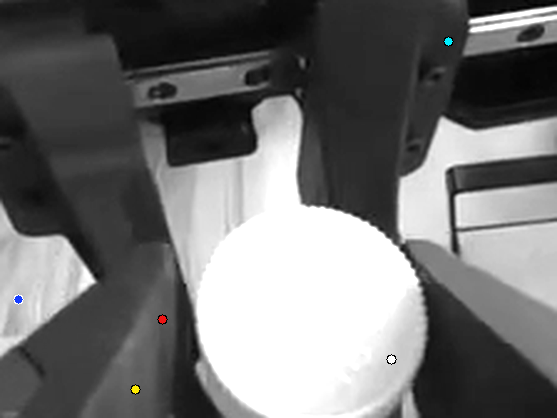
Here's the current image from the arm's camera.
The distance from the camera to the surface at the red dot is 8.8 cm.
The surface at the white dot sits 9.2 cm from the camera.
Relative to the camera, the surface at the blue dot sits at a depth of 47.9 cm.
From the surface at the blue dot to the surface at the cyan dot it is 38.5 cm.
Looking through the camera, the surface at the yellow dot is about 7.5 cm away.
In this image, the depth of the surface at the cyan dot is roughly 15.5 cm.
